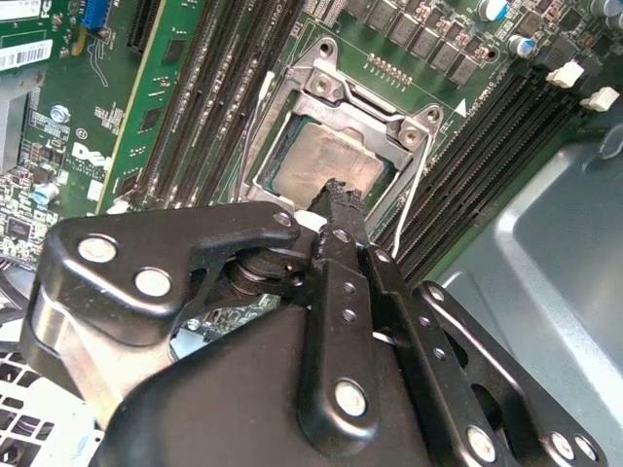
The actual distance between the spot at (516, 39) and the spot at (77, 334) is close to 180 millimetres.
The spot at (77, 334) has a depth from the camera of 64 millimetres.
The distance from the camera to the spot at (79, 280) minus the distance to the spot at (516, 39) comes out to -92 millimetres.
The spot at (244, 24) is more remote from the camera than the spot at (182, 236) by 70 millimetres.
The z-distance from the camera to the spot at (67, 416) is 236 millimetres.
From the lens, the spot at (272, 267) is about 108 millimetres away.
